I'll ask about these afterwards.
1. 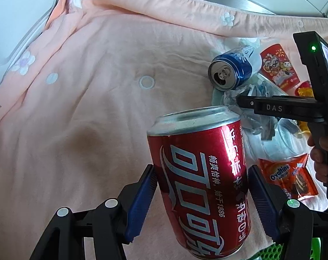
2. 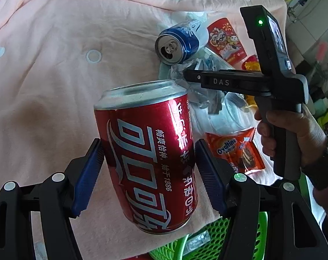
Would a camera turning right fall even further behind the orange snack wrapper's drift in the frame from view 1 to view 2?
Yes.
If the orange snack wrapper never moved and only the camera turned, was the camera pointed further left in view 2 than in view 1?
No.
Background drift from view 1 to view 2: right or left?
Left.
